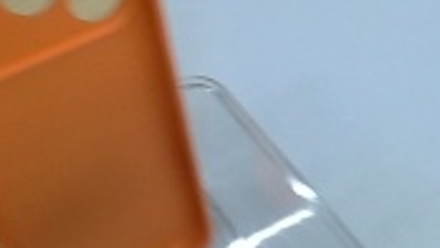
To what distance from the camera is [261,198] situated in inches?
10.02

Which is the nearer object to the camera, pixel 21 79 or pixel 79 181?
pixel 21 79

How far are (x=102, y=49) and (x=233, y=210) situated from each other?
11.2 cm

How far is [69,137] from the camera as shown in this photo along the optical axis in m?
0.174

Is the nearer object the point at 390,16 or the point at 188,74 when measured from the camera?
the point at 188,74

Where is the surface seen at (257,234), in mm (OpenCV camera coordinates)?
(16, 48, 244)

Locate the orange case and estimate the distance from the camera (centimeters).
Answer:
(37, 84), 16.0 centimeters

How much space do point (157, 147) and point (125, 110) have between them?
22 millimetres

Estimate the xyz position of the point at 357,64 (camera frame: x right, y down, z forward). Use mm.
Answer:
(76, -33, 307)

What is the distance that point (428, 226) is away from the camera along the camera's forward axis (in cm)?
25.0

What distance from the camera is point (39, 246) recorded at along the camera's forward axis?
18.9 cm

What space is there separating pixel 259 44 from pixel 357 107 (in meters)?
0.066

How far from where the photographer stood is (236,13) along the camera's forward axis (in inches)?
12.90

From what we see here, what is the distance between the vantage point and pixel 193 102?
28.5cm

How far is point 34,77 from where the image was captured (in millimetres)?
158

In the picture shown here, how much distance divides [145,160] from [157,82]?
30 millimetres

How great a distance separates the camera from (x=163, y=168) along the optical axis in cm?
20.0
